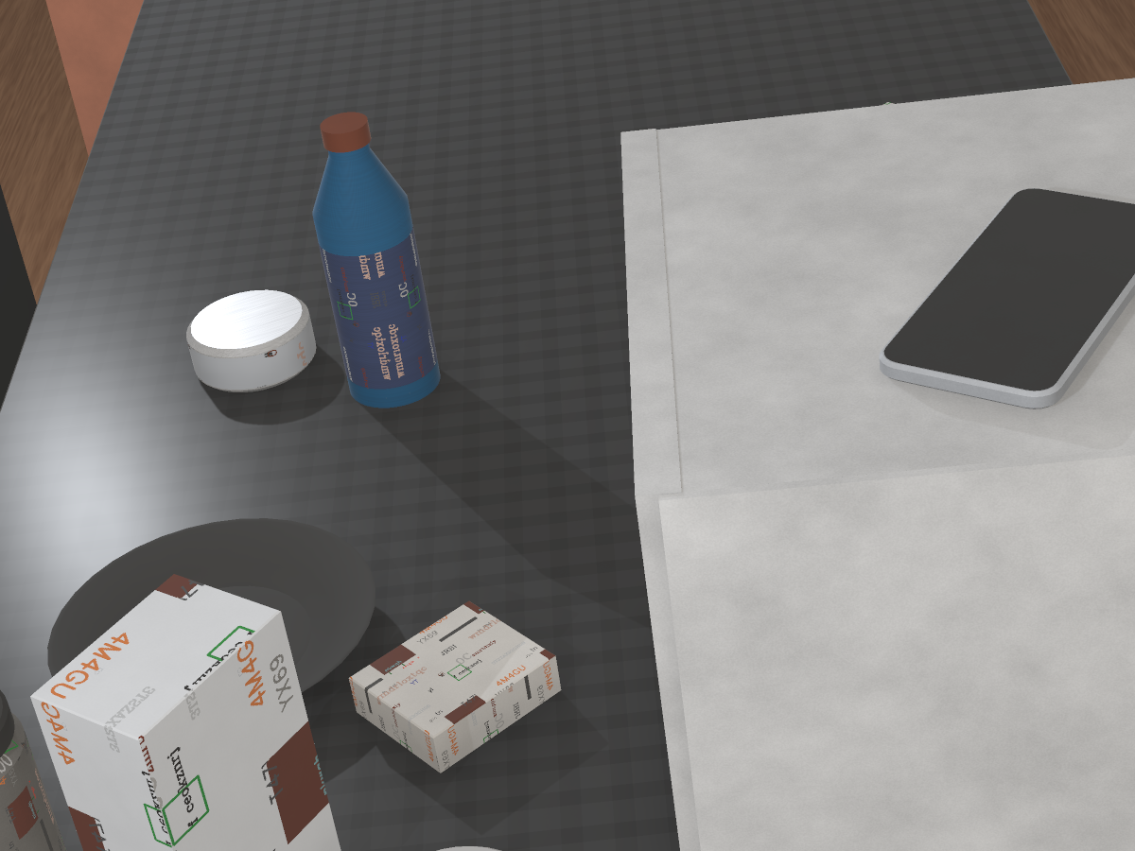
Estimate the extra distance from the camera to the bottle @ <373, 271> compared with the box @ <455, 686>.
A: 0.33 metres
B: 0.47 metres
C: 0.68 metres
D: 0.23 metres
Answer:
D: 0.23 metres
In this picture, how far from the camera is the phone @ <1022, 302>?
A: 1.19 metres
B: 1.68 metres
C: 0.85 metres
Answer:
C: 0.85 metres
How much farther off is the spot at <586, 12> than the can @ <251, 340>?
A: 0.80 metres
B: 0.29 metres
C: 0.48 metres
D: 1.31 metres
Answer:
C: 0.48 metres
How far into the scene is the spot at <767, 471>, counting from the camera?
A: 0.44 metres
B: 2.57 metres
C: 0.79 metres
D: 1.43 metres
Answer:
C: 0.79 metres
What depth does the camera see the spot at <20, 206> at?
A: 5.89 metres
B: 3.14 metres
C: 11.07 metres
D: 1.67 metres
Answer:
B: 3.14 metres
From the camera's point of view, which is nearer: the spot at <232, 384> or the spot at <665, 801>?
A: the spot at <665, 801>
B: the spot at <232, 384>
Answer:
A: the spot at <665, 801>
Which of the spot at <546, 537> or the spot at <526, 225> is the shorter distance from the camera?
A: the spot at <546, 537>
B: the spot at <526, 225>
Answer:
A: the spot at <546, 537>
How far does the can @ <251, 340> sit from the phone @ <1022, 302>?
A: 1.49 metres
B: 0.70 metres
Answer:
B: 0.70 metres
